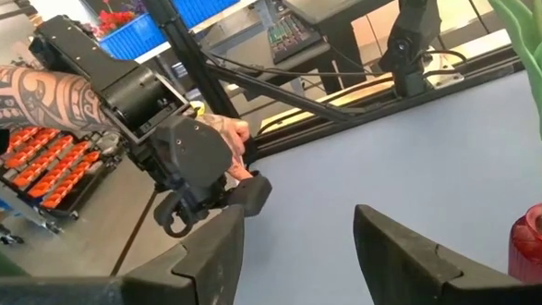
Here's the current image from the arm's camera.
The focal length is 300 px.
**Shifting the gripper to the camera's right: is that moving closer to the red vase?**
yes

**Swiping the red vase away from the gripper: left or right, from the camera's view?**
right

